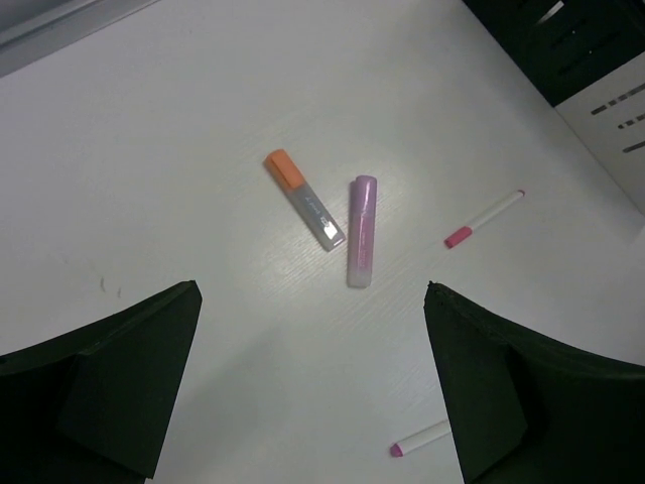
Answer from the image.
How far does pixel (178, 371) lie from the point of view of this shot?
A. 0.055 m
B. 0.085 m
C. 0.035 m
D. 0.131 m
D

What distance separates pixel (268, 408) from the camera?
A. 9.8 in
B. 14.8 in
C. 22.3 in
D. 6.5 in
B

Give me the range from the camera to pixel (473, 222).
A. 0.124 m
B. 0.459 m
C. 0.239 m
B

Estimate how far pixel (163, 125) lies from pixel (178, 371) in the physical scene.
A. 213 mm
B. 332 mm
B

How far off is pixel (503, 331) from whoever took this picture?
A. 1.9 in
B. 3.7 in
B

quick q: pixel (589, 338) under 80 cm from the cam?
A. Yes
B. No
A

